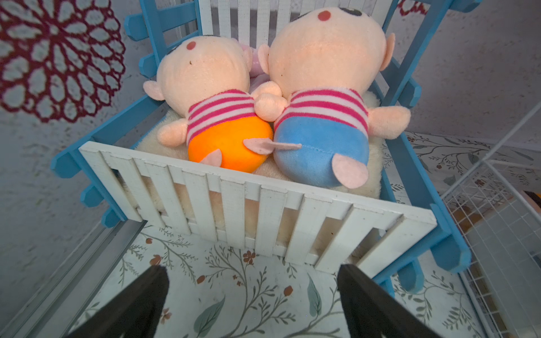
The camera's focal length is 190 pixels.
Query: distance camera the surface at (218, 12)
Result: Approx. 293 mm
Query: Which would the camera see as farther away: the surface at (50, 283) or the surface at (355, 311)?
Result: The surface at (50, 283)
Query: Distance from camera to the surface at (456, 293): does it exceed 100 mm? Answer yes or no.
Result: Yes
Query: How far is the surface at (469, 253) to the surface at (147, 264)?
Result: Approx. 249 mm
Query: What depth would a depth sensor at the camera report for the surface at (147, 264)?
Result: Approx. 191 mm
Query: Looking at this photo, what's the depth of the surface at (323, 102)?
Result: Approx. 160 mm
